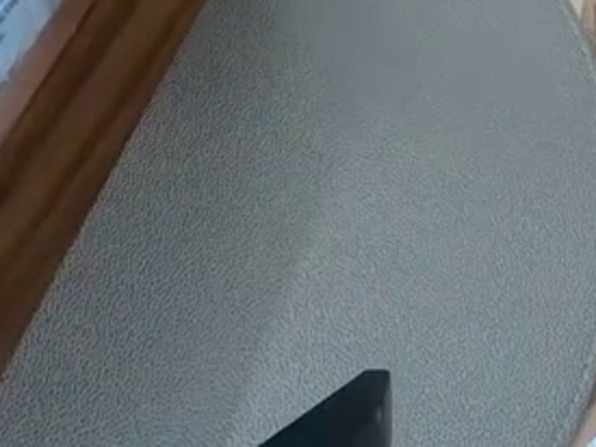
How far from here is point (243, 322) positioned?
22.0 cm

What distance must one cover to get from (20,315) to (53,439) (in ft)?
0.124

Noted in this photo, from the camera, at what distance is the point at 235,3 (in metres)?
0.275

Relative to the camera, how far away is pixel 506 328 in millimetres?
208

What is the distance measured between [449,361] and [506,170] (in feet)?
0.229

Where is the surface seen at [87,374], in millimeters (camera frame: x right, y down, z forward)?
(-60, 45, 220)

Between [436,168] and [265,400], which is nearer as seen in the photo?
[265,400]

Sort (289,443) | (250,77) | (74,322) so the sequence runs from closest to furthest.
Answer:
(289,443) → (74,322) → (250,77)

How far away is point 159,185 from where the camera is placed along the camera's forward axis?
245 millimetres

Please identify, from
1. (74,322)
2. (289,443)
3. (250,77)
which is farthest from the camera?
(250,77)

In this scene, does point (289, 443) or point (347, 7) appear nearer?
point (289, 443)

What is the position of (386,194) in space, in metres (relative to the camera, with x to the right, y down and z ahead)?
(0.030, -0.010, 0.234)

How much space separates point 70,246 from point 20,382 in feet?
0.144

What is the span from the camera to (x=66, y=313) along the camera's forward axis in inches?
9.02

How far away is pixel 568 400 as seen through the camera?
19.6 cm

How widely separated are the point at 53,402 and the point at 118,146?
8.4 cm

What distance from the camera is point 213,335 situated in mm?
220

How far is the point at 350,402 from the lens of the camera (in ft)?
0.300

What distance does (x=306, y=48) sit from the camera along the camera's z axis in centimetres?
26.3

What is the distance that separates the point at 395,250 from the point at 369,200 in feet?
0.065

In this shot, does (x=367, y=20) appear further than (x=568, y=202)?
Yes

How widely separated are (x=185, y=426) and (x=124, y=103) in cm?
10.6

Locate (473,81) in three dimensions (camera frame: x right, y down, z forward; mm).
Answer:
(63, -51, 249)
